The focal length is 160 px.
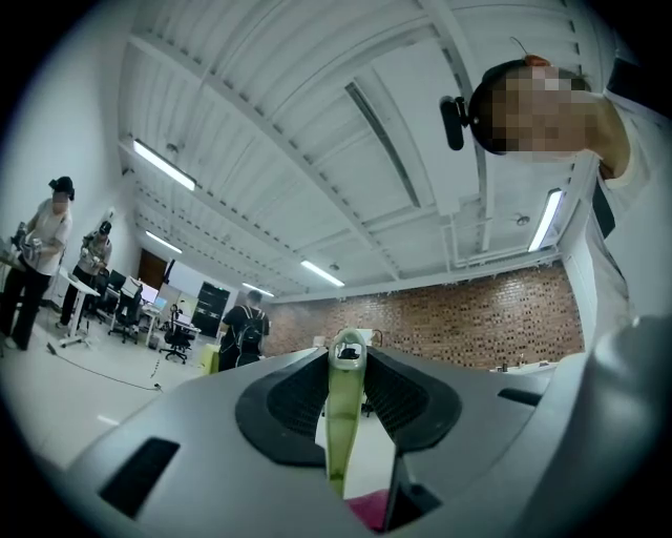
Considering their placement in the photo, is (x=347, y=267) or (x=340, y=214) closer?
(x=340, y=214)

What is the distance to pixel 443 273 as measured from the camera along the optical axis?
9.438 feet

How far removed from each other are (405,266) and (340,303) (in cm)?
198.0

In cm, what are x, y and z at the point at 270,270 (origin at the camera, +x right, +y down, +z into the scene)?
(-217.5, 10.0, 457.8)

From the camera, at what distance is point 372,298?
3714mm

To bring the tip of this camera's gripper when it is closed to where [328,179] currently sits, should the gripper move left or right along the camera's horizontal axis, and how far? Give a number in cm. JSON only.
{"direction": "left", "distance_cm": 17.8}

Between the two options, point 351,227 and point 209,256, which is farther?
point 209,256

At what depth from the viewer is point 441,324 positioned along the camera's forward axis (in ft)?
8.309

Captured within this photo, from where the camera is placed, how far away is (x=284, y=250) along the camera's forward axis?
3259 millimetres

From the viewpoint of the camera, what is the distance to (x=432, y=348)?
2.437 metres

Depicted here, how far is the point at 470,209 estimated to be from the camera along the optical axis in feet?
5.800

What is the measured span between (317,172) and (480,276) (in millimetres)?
3271

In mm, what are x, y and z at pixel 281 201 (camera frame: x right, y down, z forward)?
(-913, -1015, 2231)

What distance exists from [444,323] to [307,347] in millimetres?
3567

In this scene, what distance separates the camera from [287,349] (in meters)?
4.627

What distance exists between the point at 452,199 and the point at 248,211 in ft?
9.955

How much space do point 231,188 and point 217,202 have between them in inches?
19.78

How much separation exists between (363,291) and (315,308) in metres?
1.709

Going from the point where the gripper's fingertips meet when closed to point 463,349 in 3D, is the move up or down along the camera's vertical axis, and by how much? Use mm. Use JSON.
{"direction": "down", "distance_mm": 1339}

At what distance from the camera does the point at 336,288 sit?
4.575 metres

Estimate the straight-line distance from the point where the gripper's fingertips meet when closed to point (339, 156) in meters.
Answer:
1.958

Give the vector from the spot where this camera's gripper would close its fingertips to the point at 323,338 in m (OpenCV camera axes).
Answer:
(-0.465, 1.814, 3.772)

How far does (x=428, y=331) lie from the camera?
8.577 ft

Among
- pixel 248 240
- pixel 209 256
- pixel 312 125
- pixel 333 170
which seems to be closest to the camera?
pixel 312 125

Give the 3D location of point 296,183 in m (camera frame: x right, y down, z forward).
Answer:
(-0.602, -1.128, 1.928)

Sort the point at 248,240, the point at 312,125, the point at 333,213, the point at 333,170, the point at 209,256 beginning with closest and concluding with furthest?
the point at 312,125
the point at 333,170
the point at 333,213
the point at 248,240
the point at 209,256

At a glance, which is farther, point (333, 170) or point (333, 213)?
point (333, 213)
